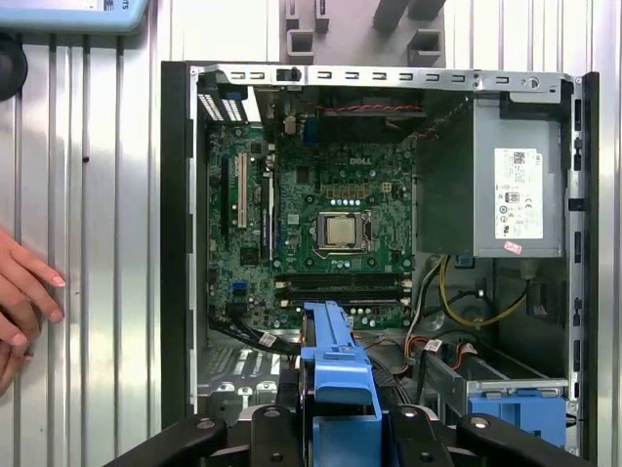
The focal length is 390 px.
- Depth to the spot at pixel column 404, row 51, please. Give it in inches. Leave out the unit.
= 19.1
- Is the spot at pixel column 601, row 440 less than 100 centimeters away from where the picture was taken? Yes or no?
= yes
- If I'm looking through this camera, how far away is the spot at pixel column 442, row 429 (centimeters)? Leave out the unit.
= 11.3
